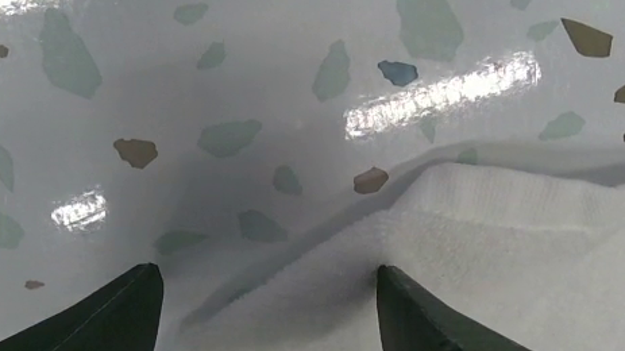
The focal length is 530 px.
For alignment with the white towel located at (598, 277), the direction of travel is right.
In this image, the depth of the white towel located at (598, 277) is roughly 18 centimeters.
